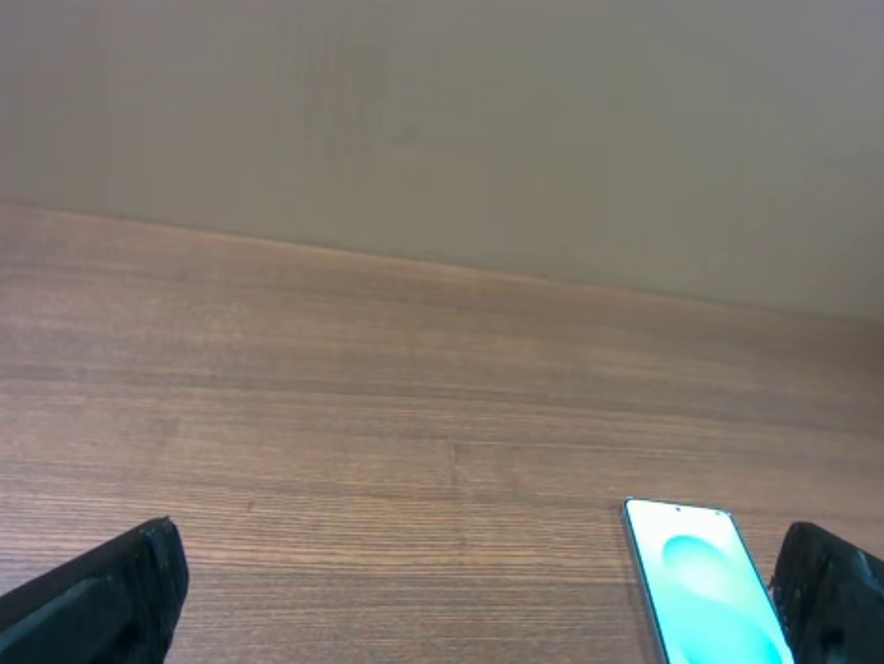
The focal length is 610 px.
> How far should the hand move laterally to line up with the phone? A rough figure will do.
112 mm right.
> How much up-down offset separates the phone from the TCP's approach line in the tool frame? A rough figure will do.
188 mm down.
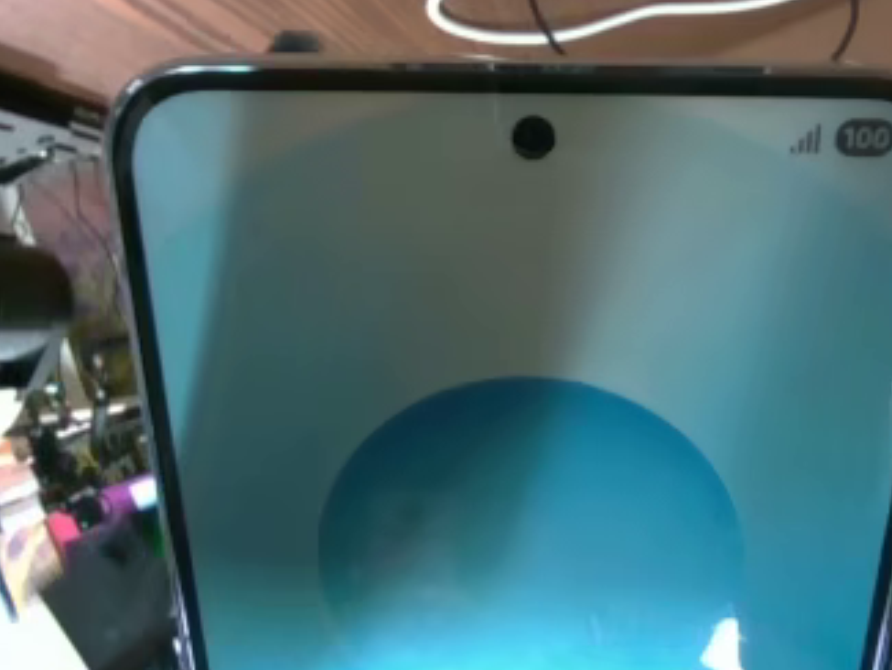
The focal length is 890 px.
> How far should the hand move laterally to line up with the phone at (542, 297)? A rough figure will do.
1 mm right.
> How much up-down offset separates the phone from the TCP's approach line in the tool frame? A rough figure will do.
42 mm up.
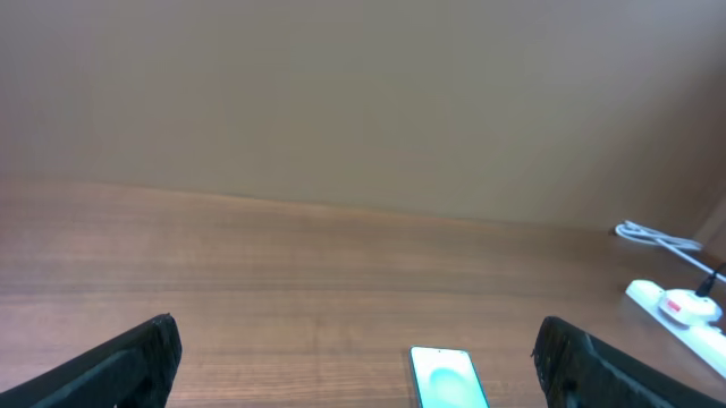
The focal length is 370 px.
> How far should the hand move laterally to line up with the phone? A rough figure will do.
86 mm right.
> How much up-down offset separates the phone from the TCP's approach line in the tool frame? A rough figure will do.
251 mm down.
